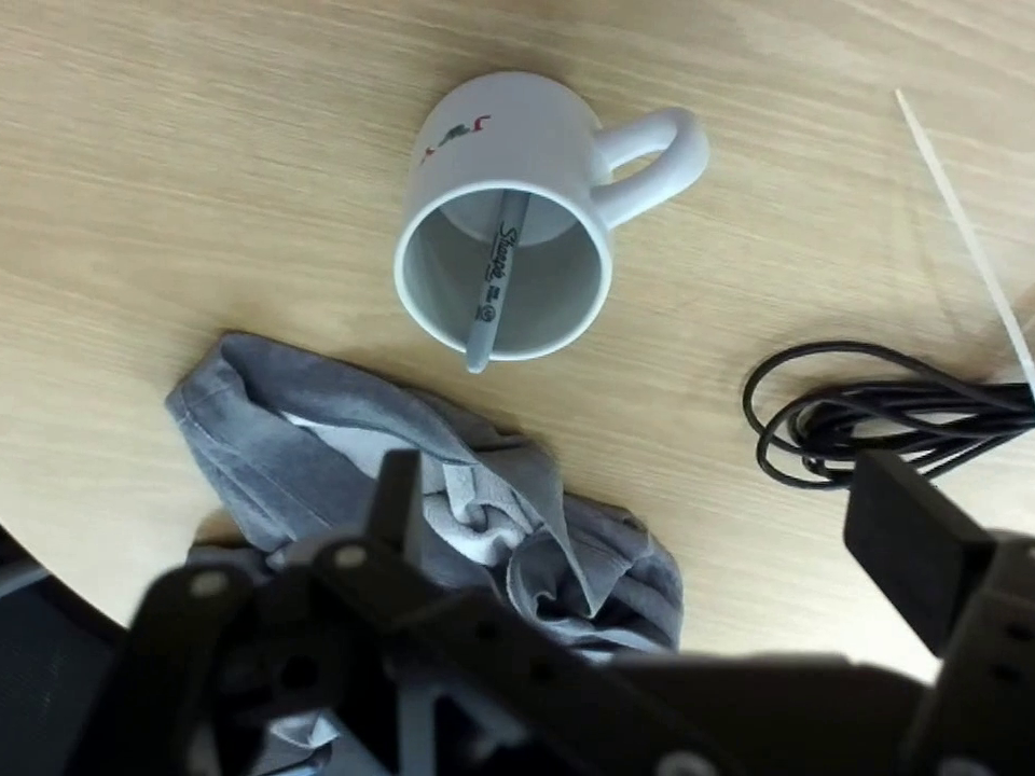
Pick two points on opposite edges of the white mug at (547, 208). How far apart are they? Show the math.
Real span ~ 12.4 cm
Opposite edges: (512, 360), (574, 94)
Span in pixels = sqrt((574 - 512)**2 + (360 - 94)**2) = 273 px
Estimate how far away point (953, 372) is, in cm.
46.6
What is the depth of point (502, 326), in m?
0.368
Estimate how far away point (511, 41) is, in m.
0.360
